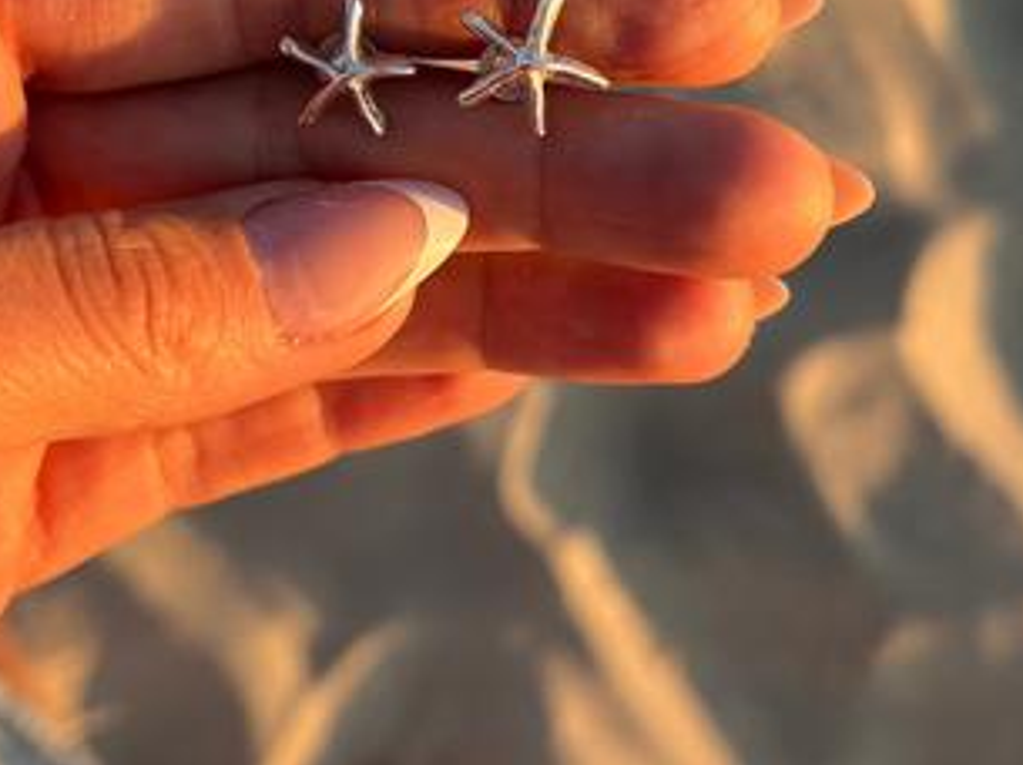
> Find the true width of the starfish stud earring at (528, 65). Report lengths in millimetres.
~12mm.
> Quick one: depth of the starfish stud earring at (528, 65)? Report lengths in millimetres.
~219mm.
